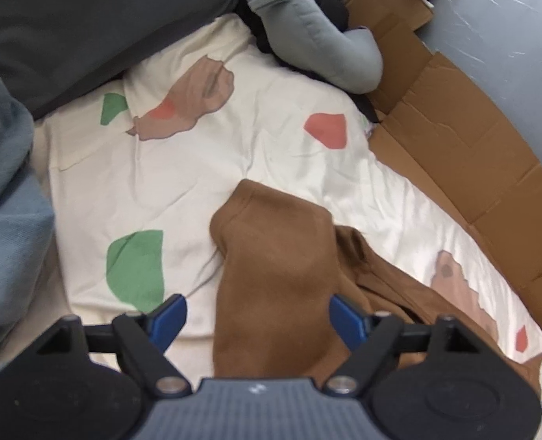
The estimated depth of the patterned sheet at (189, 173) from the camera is twenty-eight centimetres.
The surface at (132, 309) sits nineteen centimetres from the camera.
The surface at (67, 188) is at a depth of twenty-two centimetres.
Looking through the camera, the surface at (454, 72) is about forty-one centimetres away.
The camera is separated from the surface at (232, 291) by twenty-two centimetres.
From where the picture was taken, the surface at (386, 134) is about fifty-seven centimetres away.
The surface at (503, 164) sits forty-two centimetres from the camera.
